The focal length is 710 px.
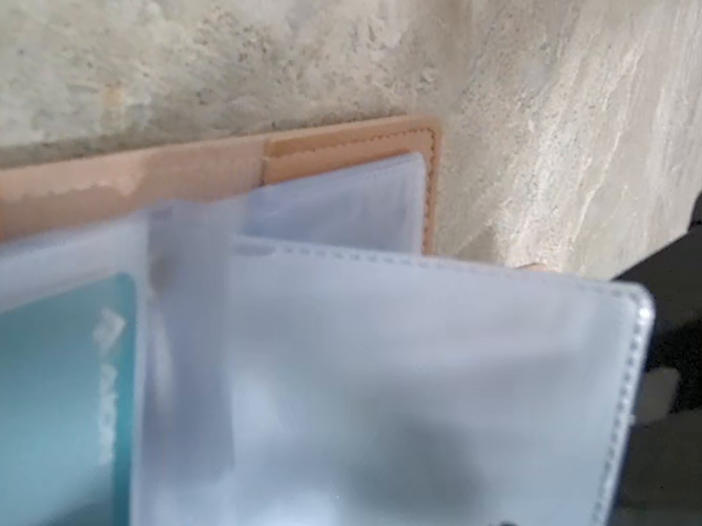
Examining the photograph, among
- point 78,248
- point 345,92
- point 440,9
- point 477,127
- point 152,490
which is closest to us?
point 78,248

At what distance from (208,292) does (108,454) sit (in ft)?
0.080

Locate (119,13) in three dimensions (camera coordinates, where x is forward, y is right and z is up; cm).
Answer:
(8.5, -2.9, 2.9)

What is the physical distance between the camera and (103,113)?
8.7 centimetres

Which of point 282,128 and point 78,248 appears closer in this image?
point 78,248

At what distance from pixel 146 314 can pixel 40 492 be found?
23 mm

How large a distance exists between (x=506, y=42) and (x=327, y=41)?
8.2 cm

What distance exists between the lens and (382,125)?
141 millimetres

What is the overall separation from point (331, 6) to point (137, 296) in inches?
2.28

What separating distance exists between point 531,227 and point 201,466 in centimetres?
15.1

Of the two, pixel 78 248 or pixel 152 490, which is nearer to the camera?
pixel 78 248

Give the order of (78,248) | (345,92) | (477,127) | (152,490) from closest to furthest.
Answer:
(78,248) < (152,490) < (345,92) < (477,127)

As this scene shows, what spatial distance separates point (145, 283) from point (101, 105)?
0.024m

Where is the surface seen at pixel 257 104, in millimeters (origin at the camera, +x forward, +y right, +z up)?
(110, -15, 24)

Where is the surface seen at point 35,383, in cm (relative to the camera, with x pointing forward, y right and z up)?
(8.7, -3.8, -1.3)

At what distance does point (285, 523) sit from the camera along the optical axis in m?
0.127

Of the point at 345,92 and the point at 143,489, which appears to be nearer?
the point at 143,489

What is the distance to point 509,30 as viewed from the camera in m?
0.186

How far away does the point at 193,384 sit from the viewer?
111 millimetres

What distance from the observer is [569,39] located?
229 millimetres

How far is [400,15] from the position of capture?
0.139 m

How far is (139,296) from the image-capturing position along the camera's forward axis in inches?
3.81

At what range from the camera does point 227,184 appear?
4.23 inches
